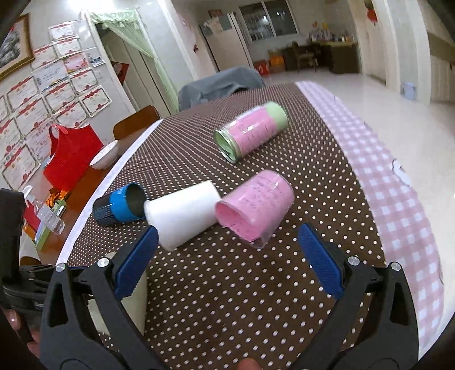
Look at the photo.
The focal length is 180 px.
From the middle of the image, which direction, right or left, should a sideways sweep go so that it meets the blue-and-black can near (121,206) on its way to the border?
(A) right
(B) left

(B) left

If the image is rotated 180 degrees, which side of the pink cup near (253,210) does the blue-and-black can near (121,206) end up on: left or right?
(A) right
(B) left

(A) right

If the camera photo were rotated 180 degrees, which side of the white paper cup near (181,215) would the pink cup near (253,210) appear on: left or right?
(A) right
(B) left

(B) left

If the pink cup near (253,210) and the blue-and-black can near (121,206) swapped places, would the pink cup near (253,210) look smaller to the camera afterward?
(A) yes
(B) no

(A) yes

